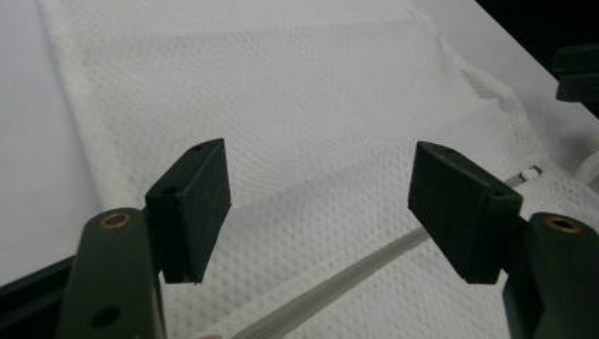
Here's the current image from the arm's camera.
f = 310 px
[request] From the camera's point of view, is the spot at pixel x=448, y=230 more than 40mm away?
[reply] yes
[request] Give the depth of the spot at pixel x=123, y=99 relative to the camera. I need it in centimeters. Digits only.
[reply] 20.2
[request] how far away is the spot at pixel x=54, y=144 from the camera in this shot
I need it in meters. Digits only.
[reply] 0.173
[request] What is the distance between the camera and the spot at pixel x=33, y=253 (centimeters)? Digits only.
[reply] 14.5
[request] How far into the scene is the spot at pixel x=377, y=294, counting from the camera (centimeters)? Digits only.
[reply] 18.8
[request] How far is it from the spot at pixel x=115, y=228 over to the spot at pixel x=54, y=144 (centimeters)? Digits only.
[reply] 14.5
